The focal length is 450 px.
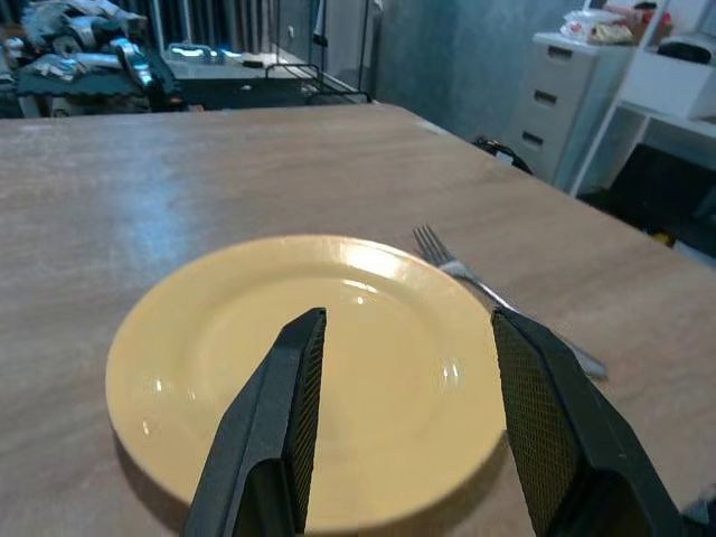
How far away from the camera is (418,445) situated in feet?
0.606

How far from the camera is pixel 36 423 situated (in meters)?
0.190

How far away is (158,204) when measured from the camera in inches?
14.77

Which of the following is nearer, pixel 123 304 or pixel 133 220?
pixel 123 304

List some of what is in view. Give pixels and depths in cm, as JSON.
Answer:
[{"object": "plate", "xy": [214, 357], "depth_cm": 22.2}]

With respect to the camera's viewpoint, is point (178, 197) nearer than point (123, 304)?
No

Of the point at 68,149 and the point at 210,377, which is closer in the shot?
the point at 210,377

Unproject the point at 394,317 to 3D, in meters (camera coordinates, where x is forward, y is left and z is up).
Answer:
(0.262, -0.020, -0.030)

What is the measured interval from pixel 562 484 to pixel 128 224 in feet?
1.149

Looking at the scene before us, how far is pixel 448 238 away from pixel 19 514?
0.300m

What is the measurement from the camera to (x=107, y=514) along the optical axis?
0.162 m

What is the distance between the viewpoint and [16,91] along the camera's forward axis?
146.2 cm

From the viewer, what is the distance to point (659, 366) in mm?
258

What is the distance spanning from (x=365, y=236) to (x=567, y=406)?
0.285 meters

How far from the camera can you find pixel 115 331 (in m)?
0.239

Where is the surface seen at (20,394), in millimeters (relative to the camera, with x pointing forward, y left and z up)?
(202, 154, -58)

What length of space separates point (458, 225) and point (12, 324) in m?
0.317

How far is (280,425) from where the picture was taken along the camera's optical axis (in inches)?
2.72
